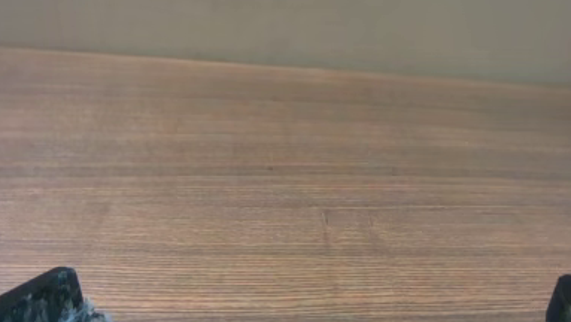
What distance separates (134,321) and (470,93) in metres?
0.484

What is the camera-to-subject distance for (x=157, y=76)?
21.97 inches

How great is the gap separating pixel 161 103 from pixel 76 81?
102 mm

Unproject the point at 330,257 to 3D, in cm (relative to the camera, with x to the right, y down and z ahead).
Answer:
(3.2, 6.8, 34.8)

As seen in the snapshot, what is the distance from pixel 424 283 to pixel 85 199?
0.256 metres

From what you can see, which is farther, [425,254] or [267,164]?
[267,164]

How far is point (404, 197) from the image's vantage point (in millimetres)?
413

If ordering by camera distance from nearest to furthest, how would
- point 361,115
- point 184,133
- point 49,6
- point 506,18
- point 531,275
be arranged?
point 531,275, point 184,133, point 361,115, point 49,6, point 506,18

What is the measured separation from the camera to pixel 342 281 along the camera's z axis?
1.086 ft

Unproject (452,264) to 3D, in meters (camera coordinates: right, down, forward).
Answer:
(0.123, 0.076, 0.352)

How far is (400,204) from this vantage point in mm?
403

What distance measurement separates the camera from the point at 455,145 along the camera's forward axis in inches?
19.40

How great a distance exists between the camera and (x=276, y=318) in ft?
0.993

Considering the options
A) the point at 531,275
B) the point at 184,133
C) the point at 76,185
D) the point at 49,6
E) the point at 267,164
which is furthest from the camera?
the point at 49,6

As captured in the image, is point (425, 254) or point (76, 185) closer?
point (425, 254)

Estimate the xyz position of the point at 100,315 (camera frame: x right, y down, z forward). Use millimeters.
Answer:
(-107, 89, 296)

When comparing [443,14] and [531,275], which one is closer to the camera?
[531,275]

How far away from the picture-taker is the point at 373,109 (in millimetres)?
543

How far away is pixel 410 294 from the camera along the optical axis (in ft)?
1.068

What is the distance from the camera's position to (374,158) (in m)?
0.458

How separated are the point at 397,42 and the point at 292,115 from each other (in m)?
0.207

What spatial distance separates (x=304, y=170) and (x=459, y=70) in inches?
13.35

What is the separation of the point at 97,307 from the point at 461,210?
28.3 cm
